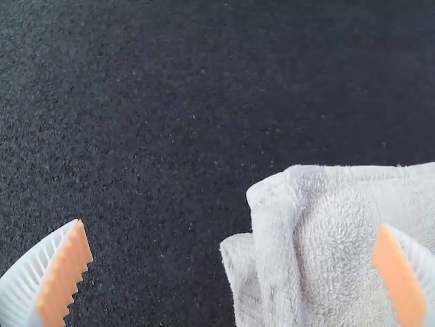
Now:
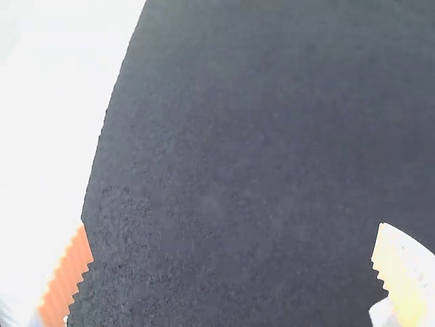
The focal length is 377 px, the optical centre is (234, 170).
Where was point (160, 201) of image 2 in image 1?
[16, 62]
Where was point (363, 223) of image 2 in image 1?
[284, 67]
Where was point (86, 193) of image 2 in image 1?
out of view
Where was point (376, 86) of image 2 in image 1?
out of view
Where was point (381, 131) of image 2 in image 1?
out of view
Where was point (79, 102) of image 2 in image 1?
out of view
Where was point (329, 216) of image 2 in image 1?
[231, 56]
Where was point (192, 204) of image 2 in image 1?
[49, 58]
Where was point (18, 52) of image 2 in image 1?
out of view
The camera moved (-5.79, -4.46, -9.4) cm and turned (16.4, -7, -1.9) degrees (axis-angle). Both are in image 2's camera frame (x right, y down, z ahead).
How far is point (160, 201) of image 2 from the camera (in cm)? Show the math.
Same point in image 1: (16, 62)
Lens distortion: too large to triangulate
Estimated depth ~ 33.6 cm
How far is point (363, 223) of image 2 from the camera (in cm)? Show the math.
Same point in image 1: (284, 67)
Lens distortion: too large to triangulate
Estimated depth ~ 31.7 cm
